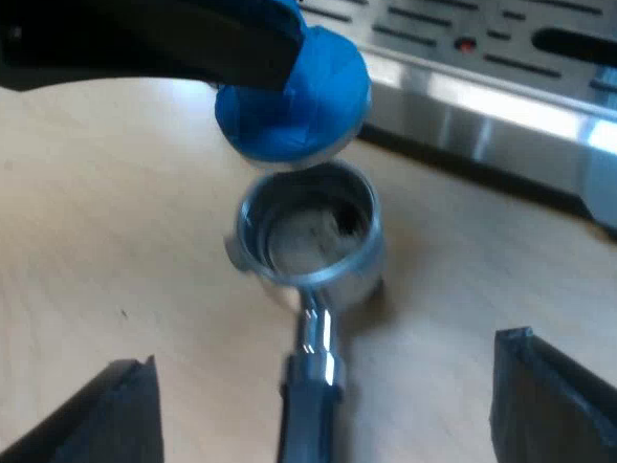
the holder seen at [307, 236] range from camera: 272 millimeters
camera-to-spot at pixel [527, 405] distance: 98 millimeters
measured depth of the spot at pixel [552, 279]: 288 millimeters
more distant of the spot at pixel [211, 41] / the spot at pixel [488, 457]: The spot at pixel [488, 457]
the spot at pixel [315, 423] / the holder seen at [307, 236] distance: 78 millimeters
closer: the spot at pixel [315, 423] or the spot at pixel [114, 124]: The spot at pixel [315, 423]
